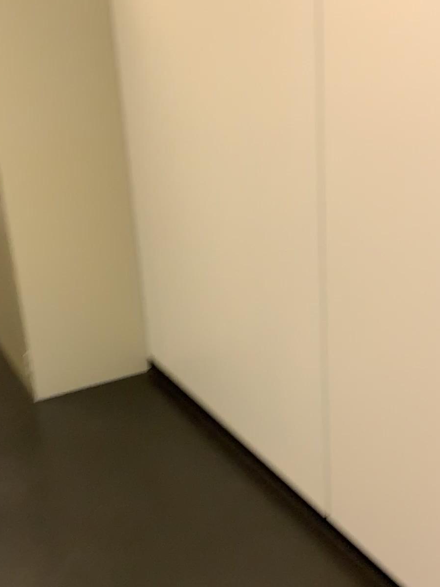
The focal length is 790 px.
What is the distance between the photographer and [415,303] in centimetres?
169

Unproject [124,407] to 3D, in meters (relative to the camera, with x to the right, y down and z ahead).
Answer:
(-0.38, 0.45, 3.09)

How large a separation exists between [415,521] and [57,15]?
209 cm

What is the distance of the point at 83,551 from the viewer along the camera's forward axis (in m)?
2.25

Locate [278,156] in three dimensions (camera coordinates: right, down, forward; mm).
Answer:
(156, -362, 2079)

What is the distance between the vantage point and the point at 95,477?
8.58 ft

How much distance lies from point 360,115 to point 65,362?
6.20 feet

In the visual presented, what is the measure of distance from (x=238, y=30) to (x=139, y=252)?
1257 mm

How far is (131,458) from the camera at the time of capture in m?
2.72

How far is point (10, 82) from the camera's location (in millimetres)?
2821

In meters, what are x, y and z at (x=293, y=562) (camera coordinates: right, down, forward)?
(0.20, 0.74, 2.16)

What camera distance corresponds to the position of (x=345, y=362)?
199cm

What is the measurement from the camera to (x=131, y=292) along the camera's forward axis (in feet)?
10.8

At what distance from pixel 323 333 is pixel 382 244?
0.39 meters

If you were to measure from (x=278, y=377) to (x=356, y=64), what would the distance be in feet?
3.29

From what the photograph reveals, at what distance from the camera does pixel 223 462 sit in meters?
2.67

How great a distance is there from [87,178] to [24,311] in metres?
0.58

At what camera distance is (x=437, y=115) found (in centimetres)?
151
